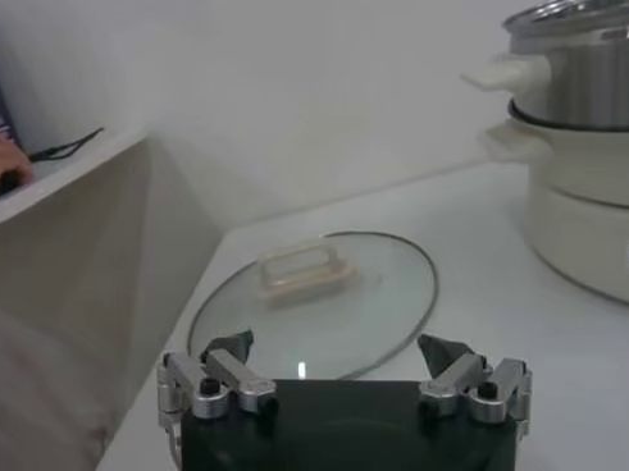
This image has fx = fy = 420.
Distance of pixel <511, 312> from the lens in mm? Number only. 361
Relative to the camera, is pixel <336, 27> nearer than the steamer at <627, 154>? no
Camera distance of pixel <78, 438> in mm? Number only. 1039
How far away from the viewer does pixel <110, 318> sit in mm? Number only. 859
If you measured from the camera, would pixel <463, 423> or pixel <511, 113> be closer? pixel <463, 423>
